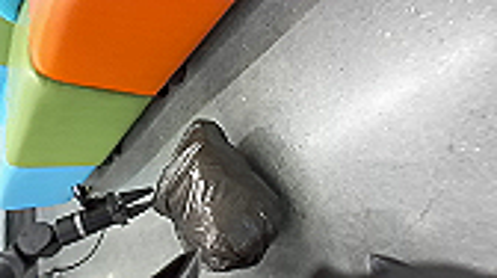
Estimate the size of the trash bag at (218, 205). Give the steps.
True span ≈ 28.9 cm
Opposite edges: (175, 153), (262, 258)
Span in the image = √((262 − 175)² + (258 − 153)²) = 136 px
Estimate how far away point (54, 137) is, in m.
0.96
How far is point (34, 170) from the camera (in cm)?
113.7
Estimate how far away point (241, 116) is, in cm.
77.7
